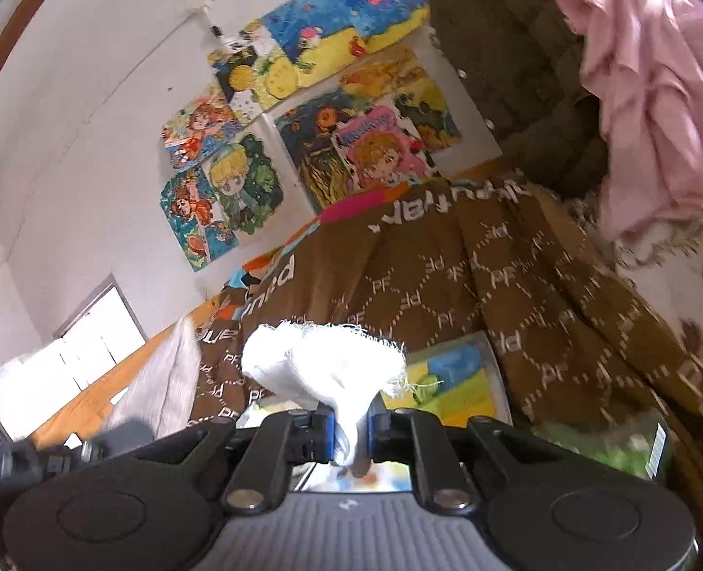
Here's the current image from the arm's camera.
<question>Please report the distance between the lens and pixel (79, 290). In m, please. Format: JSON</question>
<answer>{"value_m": 1.543}</answer>
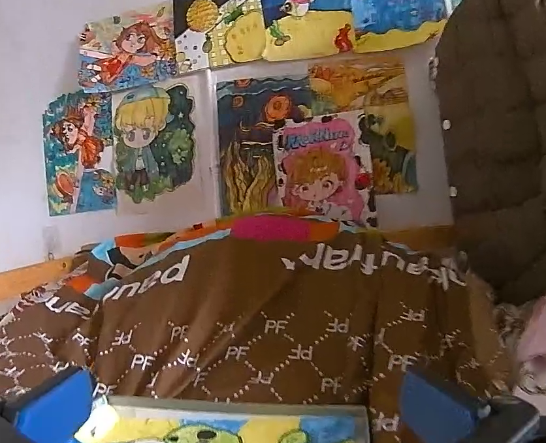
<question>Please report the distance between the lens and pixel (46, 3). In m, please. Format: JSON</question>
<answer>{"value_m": 1.408}</answer>
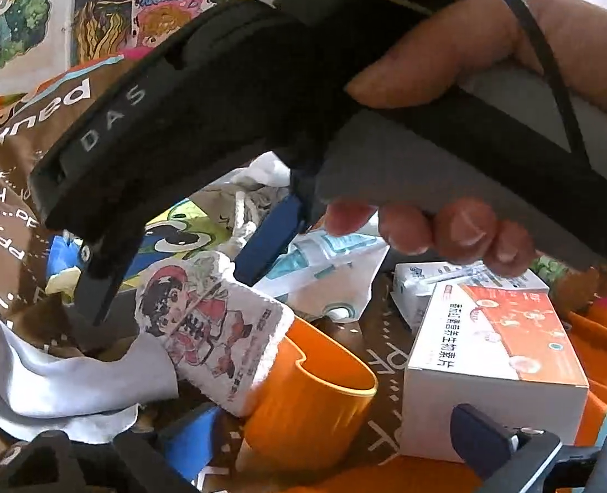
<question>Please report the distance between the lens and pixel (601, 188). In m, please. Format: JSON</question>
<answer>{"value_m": 0.085}</answer>
